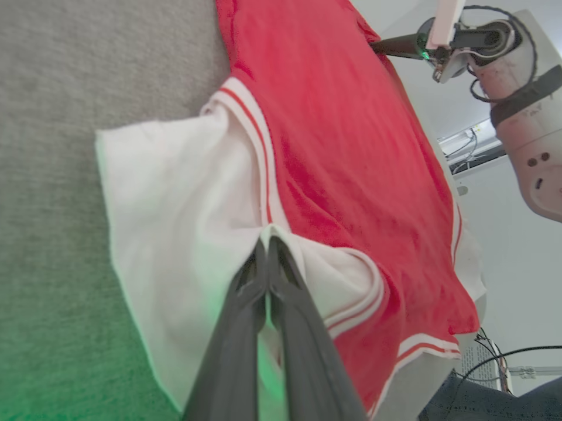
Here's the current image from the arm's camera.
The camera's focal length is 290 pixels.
The range from the camera to pixel x=490, y=256 is 1.230 m.
The depth gap between pixel x=31, y=100 and the farther pixel x=496, y=304 is 1.136 m.
From where the picture was taken, pixel x=52, y=329 is about 0.073 m away.
The scene depth at pixel x=82, y=81 is 0.090 m.
As the crow flies, pixel x=31, y=100 to pixel x=82, y=81 is 0.017 m.
The z-distance from the camera to pixel x=97, y=394 is 0.079 m.
